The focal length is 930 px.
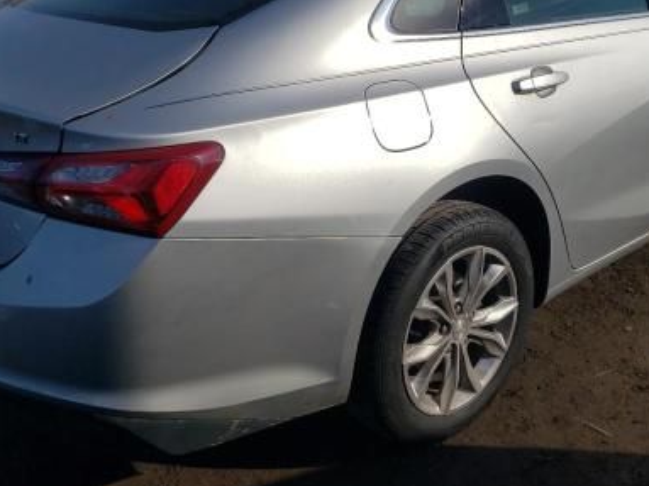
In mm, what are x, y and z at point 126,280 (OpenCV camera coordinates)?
(-425, 79, 2030)

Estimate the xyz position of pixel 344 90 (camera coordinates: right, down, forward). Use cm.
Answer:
(5, -38, 232)

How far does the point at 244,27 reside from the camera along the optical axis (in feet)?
7.68

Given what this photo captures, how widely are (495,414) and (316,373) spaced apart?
0.86 m

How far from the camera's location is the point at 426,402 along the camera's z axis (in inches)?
107

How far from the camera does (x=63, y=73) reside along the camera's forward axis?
2.28 metres

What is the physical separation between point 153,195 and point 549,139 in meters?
1.32

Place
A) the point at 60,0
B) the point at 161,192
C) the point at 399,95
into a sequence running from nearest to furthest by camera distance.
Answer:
the point at 161,192, the point at 399,95, the point at 60,0

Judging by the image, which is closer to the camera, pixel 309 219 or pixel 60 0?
pixel 309 219

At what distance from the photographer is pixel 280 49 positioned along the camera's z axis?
7.57 feet

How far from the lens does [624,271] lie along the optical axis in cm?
393

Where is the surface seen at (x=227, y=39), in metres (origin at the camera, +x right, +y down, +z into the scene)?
(-0.24, -0.51, 2.31)

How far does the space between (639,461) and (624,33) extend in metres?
1.42

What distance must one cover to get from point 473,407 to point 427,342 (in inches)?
13.1

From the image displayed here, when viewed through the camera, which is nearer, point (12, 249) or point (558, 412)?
point (12, 249)

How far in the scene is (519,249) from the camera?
9.23ft

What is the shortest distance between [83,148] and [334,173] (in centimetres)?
58

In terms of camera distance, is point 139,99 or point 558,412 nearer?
point 139,99

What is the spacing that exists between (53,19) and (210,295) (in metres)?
1.10

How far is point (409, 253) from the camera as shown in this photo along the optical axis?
245 centimetres

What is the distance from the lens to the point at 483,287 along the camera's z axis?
9.05 feet

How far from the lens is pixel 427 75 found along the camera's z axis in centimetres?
249

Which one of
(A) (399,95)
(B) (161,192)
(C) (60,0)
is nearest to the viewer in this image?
(B) (161,192)
